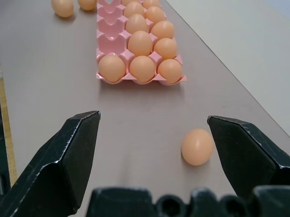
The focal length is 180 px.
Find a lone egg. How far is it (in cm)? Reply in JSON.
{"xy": [197, 146], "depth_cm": 21.2}
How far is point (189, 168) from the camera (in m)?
0.222
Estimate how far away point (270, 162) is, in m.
0.059
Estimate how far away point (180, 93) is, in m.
0.294
